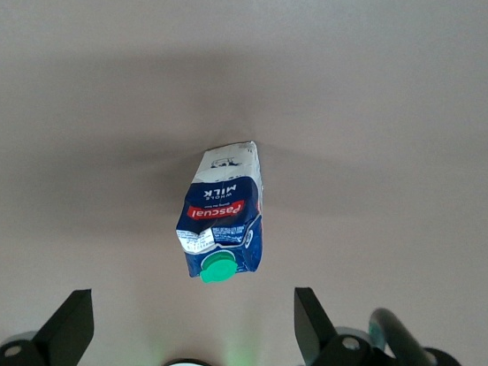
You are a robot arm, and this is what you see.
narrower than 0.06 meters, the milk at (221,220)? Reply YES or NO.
NO
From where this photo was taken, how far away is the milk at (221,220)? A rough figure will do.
That's 31 centimeters.
